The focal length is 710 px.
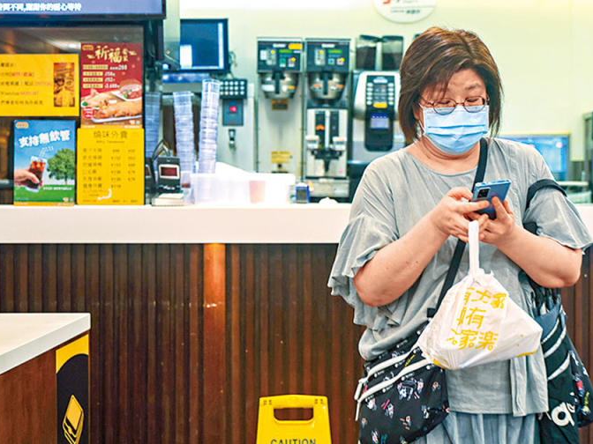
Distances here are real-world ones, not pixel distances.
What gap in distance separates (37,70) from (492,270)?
2276 millimetres

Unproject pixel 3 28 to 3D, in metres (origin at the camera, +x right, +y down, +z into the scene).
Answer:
(-1.20, -0.79, 2.95)

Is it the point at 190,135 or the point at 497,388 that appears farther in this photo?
the point at 190,135

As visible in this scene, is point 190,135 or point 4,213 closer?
point 4,213

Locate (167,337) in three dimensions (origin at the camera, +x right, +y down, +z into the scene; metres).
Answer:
(-0.50, 0.45, 2.76)

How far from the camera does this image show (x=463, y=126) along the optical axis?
135cm

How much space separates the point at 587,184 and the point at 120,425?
14.5ft

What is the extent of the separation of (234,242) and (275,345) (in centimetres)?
43

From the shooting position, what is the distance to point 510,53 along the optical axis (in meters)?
6.24

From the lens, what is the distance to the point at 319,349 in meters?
2.72

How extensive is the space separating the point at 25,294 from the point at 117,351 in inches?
17.0

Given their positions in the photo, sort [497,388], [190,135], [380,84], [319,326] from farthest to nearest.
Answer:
[380,84] > [190,135] > [319,326] > [497,388]

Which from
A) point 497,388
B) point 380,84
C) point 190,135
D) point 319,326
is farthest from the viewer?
point 380,84

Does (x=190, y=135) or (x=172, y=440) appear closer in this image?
(x=172, y=440)

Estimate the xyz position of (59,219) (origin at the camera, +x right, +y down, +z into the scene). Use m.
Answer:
(-0.90, -0.01, 2.75)

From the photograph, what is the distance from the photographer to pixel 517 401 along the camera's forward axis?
4.26 feet

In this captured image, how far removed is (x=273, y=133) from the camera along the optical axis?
614 centimetres

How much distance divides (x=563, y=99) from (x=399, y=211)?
212 inches

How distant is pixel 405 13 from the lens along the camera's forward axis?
6.22 metres

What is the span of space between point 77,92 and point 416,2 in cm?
405

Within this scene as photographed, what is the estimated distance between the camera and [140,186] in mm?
2911

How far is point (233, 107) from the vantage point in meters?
5.66

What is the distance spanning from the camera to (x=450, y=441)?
1.32 metres
